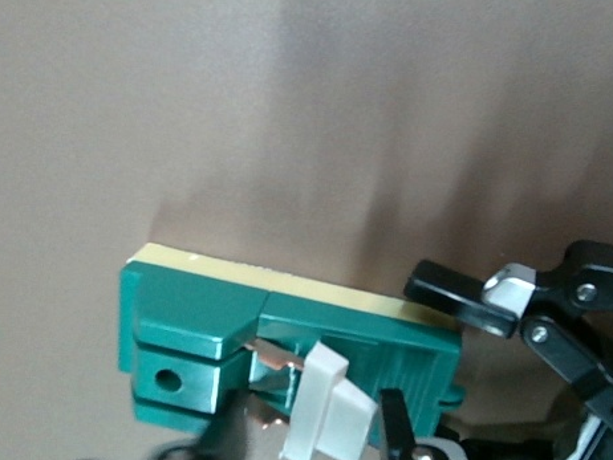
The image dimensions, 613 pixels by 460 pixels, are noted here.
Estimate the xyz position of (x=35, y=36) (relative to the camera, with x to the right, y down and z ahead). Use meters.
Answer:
(-0.091, -0.065, 0.177)

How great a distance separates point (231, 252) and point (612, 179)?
13.4 cm

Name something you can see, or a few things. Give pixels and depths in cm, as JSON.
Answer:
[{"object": "white handle", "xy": [327, 408], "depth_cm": 15.6}]

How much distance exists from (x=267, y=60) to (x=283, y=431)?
14.9 centimetres

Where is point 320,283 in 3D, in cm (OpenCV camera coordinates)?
(0.5, 2.0, 18.9)

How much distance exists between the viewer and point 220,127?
0.178 metres

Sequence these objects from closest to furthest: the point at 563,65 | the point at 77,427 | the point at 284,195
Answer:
the point at 563,65
the point at 284,195
the point at 77,427

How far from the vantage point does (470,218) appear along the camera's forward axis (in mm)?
175

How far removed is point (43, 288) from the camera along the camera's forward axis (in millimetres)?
210

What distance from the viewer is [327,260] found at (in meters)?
0.188

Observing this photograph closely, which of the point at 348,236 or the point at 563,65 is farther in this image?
the point at 348,236

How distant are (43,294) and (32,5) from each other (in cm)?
10.8

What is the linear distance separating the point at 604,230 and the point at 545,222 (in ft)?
0.066

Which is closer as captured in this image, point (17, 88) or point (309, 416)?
point (309, 416)

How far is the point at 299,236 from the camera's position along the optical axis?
18.7 cm

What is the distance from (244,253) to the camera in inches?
7.56

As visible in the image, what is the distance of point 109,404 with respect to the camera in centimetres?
22.6

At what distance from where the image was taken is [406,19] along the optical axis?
0.516 feet
